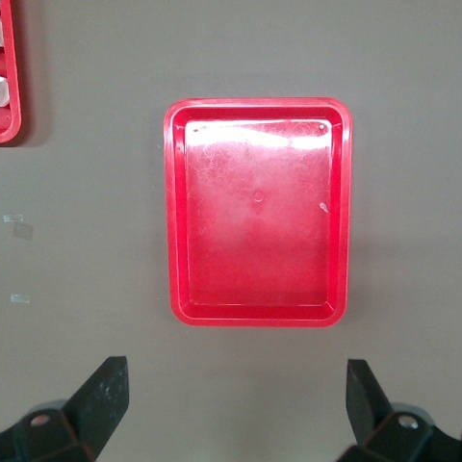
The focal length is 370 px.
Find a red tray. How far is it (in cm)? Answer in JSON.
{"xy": [259, 213], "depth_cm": 56.4}
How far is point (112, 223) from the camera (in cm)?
57.7
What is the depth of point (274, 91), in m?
0.539
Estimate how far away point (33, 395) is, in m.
0.623
